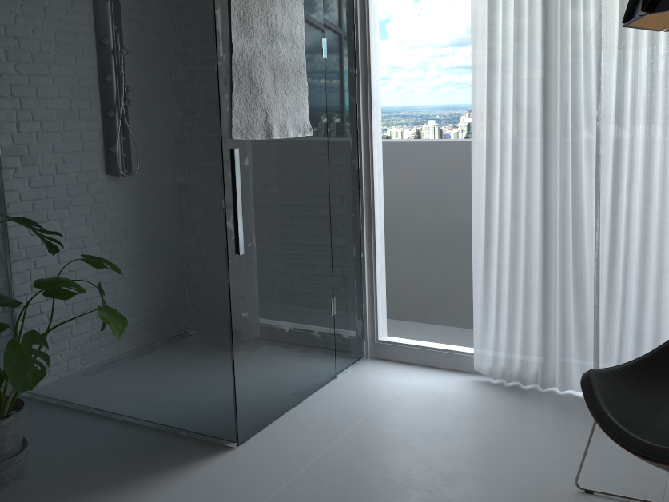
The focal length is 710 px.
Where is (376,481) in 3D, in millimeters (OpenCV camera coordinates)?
(161, 880, 2769)

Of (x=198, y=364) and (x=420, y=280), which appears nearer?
(x=198, y=364)

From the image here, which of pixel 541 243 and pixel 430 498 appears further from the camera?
pixel 541 243

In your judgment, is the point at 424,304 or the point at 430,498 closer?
the point at 430,498

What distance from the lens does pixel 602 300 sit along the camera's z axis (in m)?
3.33

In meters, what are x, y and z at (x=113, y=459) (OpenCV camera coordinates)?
(-0.92, 0.86, 3.05)

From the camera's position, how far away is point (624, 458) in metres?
2.84

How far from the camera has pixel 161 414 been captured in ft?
10.8

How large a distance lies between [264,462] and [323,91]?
1.75 metres

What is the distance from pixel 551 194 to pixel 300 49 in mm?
1377

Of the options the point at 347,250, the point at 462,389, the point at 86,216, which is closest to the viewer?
the point at 86,216

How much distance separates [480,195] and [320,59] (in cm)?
105

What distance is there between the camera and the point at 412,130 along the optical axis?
12.3ft

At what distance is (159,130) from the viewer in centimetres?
299

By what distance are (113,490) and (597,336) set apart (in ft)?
7.29

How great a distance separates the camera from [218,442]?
314cm

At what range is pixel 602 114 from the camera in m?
3.13

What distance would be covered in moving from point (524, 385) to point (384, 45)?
75.7 inches

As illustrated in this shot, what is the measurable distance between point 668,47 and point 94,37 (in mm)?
2498

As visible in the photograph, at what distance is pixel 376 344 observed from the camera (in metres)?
4.06

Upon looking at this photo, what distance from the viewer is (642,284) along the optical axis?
3.18 meters

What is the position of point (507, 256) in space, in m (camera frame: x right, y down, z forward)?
(0.87, 0.03, 3.54)

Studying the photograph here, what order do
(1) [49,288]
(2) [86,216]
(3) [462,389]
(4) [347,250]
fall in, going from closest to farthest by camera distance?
(1) [49,288] → (2) [86,216] → (3) [462,389] → (4) [347,250]
